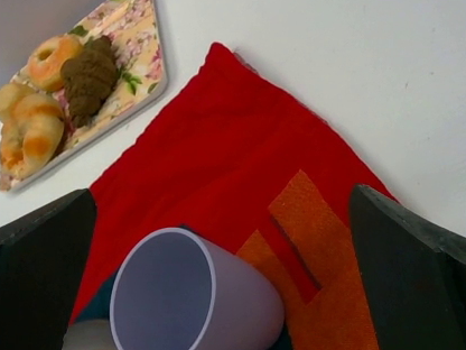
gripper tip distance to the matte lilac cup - 178 mm
